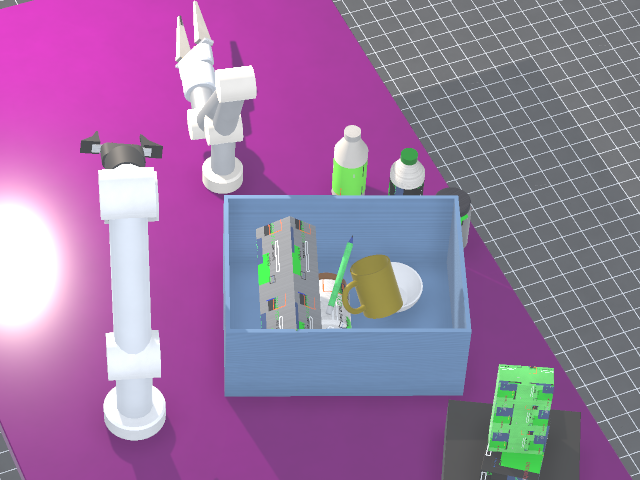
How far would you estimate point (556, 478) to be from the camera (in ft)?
13.012

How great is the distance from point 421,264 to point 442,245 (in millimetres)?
56

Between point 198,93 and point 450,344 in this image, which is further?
point 198,93

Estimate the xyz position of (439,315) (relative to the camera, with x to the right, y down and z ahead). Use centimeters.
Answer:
(20.6, 13.0, 428.3)

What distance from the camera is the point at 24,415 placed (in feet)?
13.483

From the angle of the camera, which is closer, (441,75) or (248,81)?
(248,81)

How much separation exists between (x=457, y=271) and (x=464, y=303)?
116 millimetres

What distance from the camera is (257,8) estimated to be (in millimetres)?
4772

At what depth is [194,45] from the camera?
4.699 m

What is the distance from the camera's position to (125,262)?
384.7 centimetres

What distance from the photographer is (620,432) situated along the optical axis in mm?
4964

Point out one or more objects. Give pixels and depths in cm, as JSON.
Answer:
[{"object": "mug", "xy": [374, 287], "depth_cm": 416.3}, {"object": "pen", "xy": [339, 276], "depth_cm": 417.4}]

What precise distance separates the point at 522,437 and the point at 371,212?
1.784 ft

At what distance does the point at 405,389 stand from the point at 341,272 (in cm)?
22.4

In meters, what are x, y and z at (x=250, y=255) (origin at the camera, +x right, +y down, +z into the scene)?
(-0.121, 0.027, 4.331)

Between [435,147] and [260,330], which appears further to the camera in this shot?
[435,147]

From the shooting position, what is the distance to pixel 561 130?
550.9cm

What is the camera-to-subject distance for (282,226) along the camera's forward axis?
411.2 centimetres
